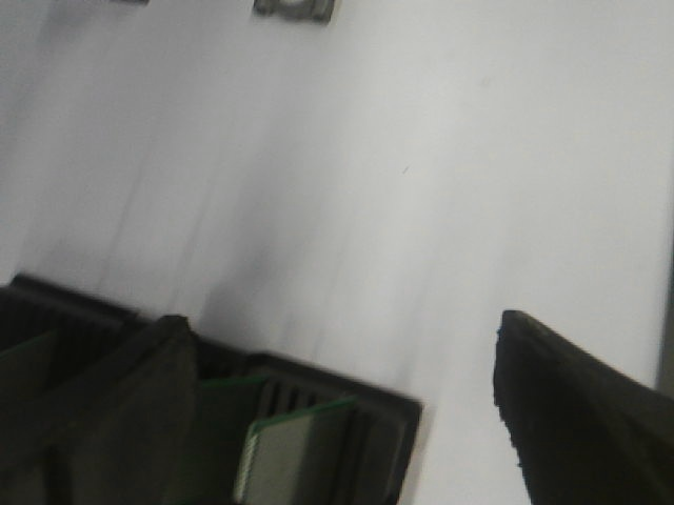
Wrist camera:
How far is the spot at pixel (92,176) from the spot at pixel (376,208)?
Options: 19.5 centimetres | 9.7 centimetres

19.5 centimetres

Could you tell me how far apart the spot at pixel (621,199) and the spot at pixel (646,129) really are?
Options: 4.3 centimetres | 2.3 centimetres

4.3 centimetres

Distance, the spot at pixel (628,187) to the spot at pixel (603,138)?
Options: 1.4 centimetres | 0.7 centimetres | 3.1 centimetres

3.1 centimetres

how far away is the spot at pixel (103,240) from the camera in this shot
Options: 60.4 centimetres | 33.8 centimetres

33.8 centimetres

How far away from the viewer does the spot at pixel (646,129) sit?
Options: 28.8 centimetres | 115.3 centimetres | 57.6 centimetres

28.8 centimetres

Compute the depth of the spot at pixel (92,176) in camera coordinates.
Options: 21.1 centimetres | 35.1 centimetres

35.1 centimetres

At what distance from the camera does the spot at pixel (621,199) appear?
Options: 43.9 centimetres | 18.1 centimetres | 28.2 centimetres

28.2 centimetres

